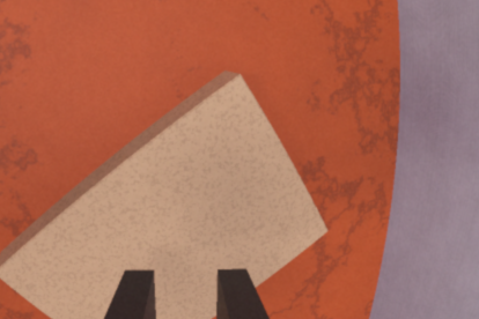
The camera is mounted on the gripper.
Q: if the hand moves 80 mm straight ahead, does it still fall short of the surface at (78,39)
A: No
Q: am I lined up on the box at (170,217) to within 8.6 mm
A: No
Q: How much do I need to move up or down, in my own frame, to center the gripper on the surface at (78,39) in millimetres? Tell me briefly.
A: The surface at (78,39) is 102 mm up.
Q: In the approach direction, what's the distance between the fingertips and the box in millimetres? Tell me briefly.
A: About 45 mm.
